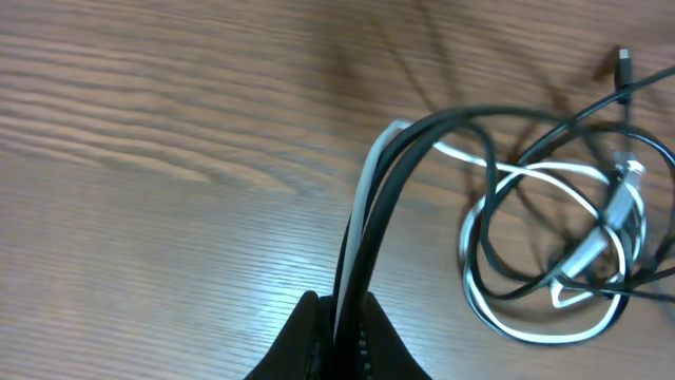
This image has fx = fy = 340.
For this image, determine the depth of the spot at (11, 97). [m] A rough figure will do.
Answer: 0.24 m
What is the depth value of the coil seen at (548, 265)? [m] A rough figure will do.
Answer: 0.24 m
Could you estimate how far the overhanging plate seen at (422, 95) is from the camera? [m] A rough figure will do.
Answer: Not in this picture
